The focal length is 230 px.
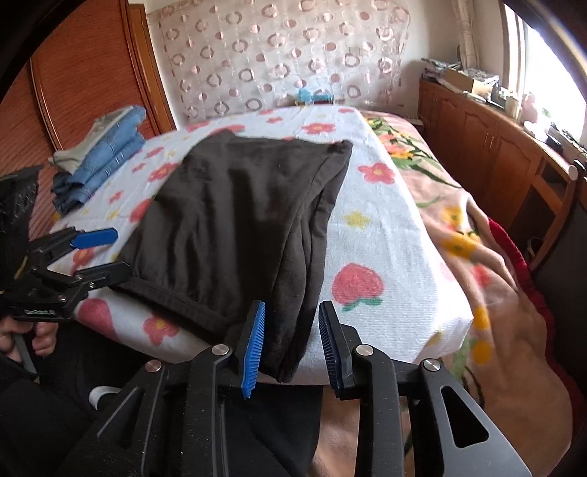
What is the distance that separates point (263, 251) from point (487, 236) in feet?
2.068

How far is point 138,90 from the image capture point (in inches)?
34.71

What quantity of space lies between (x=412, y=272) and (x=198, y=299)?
15.8 centimetres

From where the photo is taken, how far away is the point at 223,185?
22.6cm

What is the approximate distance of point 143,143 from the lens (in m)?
0.424

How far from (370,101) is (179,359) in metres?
2.255

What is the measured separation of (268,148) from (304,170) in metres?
0.079

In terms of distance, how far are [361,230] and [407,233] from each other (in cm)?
4.1

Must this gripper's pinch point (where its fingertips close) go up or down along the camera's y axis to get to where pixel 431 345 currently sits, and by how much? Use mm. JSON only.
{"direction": "down", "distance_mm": 32}

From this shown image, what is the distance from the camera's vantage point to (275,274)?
6.03 inches

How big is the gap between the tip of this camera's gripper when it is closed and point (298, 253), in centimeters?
4.9

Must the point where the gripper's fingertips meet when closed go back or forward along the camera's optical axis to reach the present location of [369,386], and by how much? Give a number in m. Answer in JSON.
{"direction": "back", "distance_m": 0.071}

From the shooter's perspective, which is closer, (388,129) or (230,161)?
(230,161)

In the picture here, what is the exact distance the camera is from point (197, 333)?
0.149 meters

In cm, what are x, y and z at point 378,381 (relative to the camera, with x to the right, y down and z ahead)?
(2.7, 3.9, 6.0)

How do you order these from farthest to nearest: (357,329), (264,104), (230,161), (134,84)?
1. (264,104)
2. (134,84)
3. (230,161)
4. (357,329)

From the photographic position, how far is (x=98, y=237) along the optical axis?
180 mm

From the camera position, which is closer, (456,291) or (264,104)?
(456,291)

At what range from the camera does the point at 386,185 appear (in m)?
0.221

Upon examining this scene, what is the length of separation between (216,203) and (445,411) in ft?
0.721

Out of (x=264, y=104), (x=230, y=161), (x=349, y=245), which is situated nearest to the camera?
(x=349, y=245)

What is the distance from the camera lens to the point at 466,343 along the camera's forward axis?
0.351 metres

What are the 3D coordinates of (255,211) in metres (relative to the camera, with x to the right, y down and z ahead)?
(-0.031, -0.035, 0.193)

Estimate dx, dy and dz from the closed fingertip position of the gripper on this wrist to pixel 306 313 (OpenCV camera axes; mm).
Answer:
(8, 1, 12)

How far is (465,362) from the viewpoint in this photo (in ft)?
1.091

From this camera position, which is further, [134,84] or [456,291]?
[134,84]

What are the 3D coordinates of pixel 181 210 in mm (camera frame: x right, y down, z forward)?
(-107, -42, 204)
